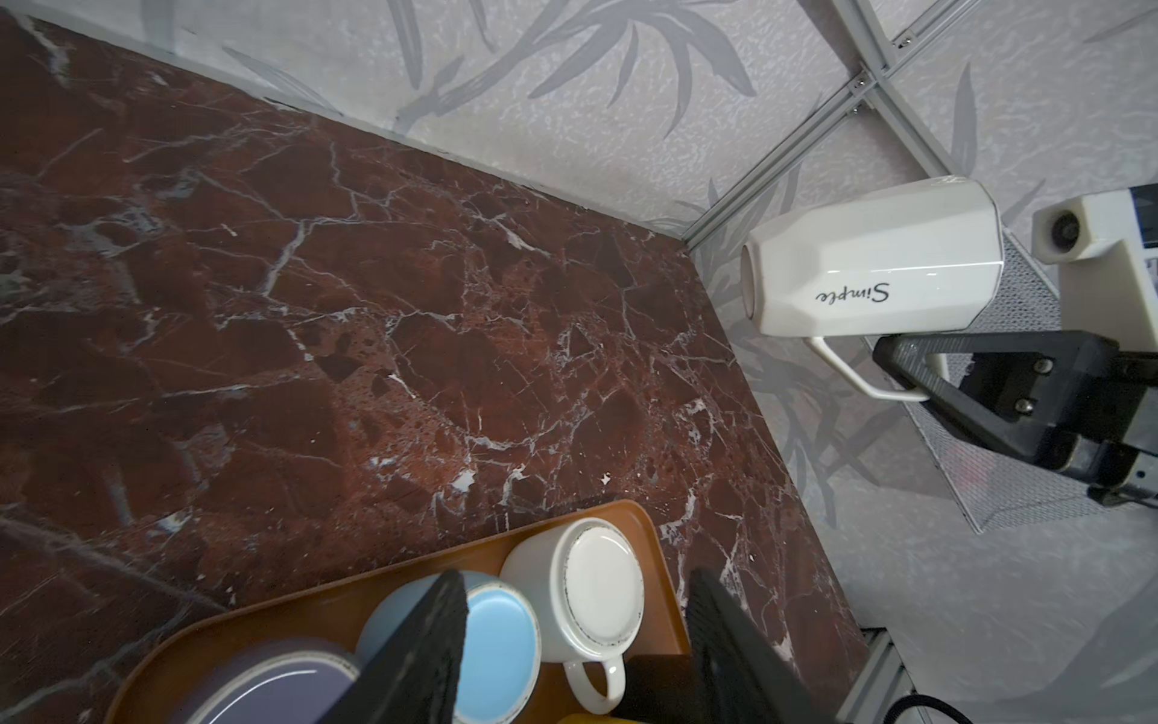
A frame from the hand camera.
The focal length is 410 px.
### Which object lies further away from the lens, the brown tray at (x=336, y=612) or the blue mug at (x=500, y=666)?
The brown tray is more distant.

